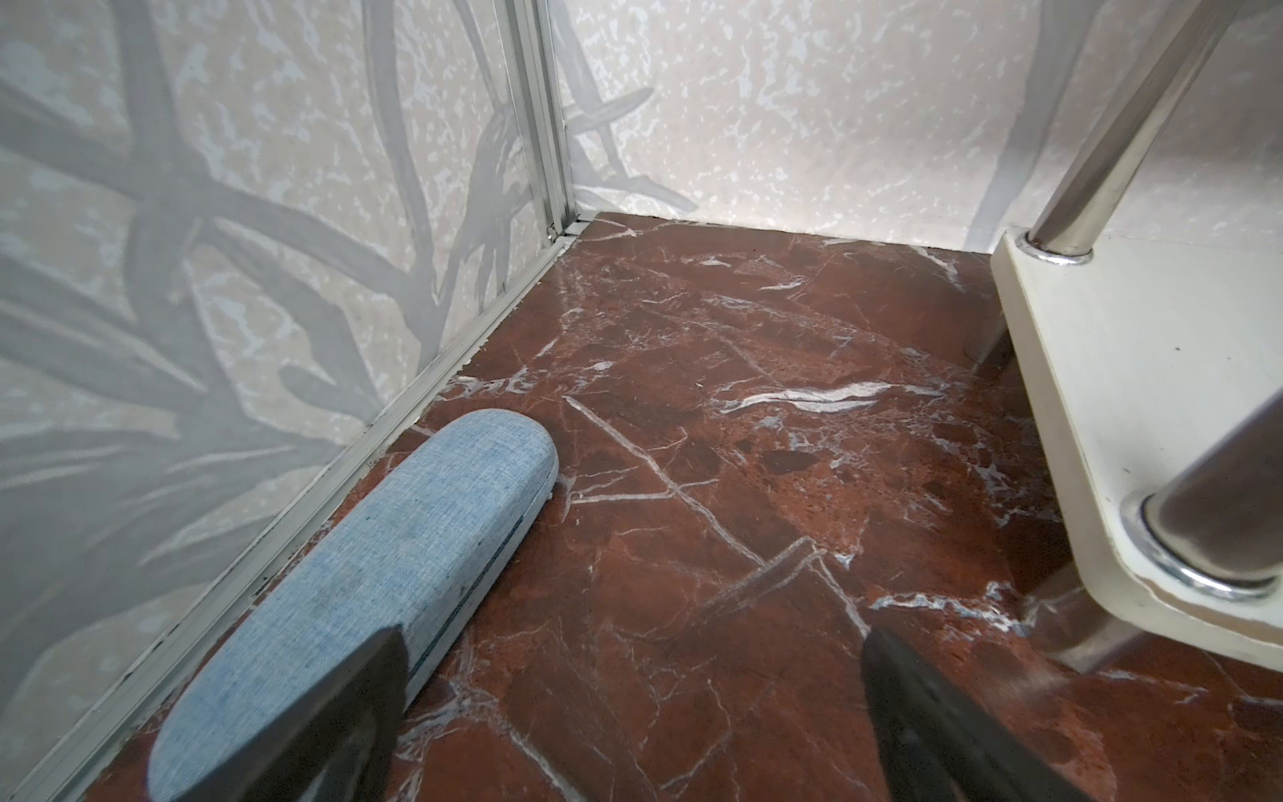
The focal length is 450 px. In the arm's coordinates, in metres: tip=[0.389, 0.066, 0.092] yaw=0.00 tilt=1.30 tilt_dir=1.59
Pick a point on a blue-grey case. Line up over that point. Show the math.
Blue-grey case: at (388, 577)
Spot straight below the gripper: (649, 760)
Error right in the picture ≈ -0.090 m
Error up in the picture ≈ 0.044 m
Picture right, in the arm's axes = (cos(yaw), sin(yaw)) = (cos(0.00), sin(0.00)) = (1.000, 0.000)
Picture up, in the arm's axes = (-sin(yaw), cos(yaw)) = (0.000, 1.000)
Move = error right × picture right + error up × picture up = -0.090 × (1.000, 0.000) + 0.044 × (0.000, 1.000) = (-0.090, 0.044) m
Target = tip + move = (0.389, 0.066) + (-0.090, 0.044) = (0.299, 0.110) m
Distance to move = √((-0.090)² + 0.044²) = 0.100 m
Already lined up (within 0.02 m)? 0.100 ≥ 0.02, so no
